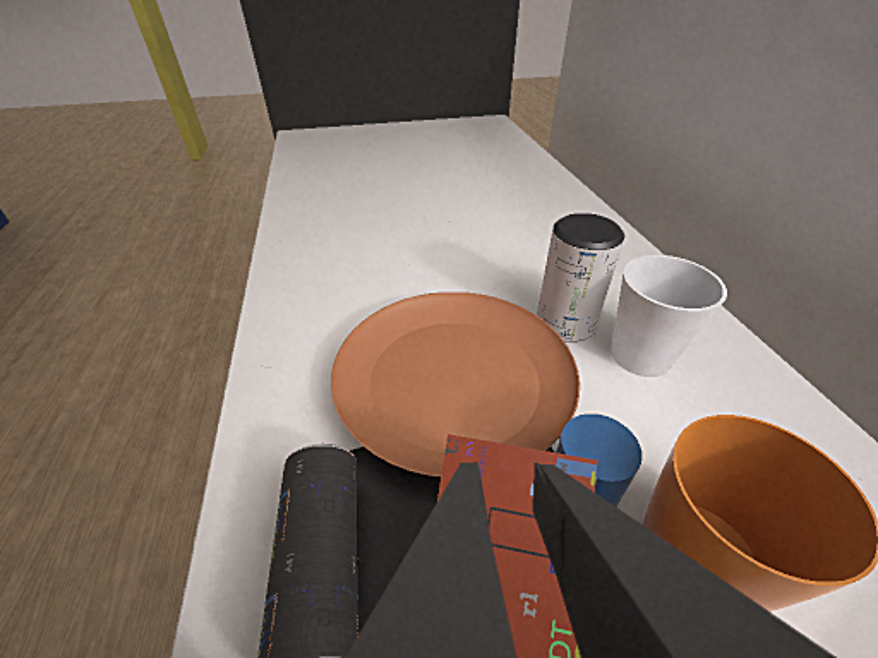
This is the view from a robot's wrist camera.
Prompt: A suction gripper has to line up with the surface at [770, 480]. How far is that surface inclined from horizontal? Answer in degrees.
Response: Approximately 84 deg.

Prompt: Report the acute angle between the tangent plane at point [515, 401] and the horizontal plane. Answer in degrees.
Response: Approximately 0 deg.

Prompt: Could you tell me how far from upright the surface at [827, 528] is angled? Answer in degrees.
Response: Approximately 5 deg.

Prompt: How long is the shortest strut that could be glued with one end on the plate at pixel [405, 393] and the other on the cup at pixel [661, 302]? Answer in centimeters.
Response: Approximately 5.0cm.

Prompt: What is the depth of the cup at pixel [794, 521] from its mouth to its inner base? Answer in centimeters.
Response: Approximately 9.5cm.

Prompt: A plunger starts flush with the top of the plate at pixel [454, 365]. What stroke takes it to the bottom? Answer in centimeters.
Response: Approximately 1.9cm.

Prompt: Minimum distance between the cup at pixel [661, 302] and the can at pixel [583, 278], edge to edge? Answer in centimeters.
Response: Approximately 0.9cm.

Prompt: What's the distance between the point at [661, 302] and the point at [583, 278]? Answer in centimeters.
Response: Approximately 9.8cm.

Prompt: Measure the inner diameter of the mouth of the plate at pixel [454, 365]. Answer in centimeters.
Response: Approximately 22.9cm.

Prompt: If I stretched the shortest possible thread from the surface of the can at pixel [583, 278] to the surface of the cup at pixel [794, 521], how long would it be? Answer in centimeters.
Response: Approximately 17.0cm.

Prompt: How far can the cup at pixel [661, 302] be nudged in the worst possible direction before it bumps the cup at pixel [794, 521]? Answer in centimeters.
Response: Approximately 10.8cm.

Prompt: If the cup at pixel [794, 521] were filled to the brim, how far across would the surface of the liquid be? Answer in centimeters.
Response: Approximately 9.4cm.

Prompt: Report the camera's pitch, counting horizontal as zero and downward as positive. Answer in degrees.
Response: Approximately 42 deg.

